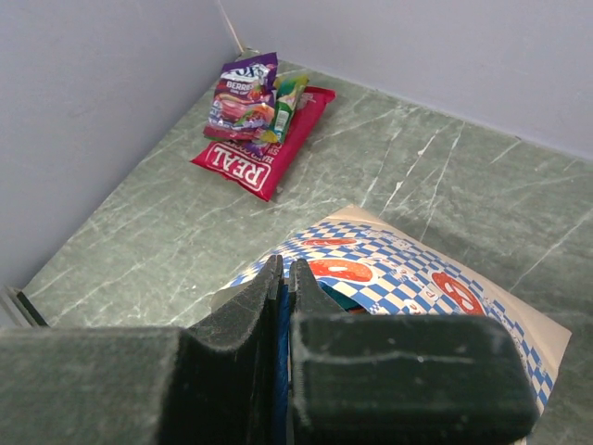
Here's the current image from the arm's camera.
Pixel (132, 272) is at a depth of 65.1 cm.
The straight-line distance between pixel (52, 85) and pixel (347, 91) is 52.8 cm.
Pixel (132, 272) lies at a distance from pixel (557, 261) of about 67.3 cm.
Looking through the camera, pixel (353, 108) is about 69.6 cm away.
From the lens, pixel (446, 147) is about 60.9 cm away.
